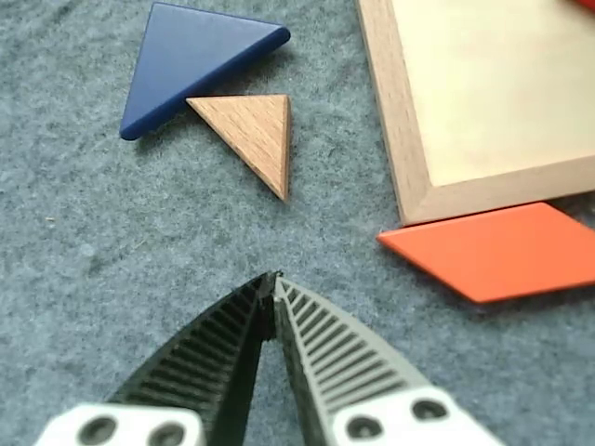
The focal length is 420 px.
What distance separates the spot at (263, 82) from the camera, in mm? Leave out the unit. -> 143
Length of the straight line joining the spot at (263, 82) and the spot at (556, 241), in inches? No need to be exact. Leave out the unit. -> 4
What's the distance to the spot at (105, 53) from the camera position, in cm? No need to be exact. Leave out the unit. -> 15
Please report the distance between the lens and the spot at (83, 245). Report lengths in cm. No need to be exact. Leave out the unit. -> 15
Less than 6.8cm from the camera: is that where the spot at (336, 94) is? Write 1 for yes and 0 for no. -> 0
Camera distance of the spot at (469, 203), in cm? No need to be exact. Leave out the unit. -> 12
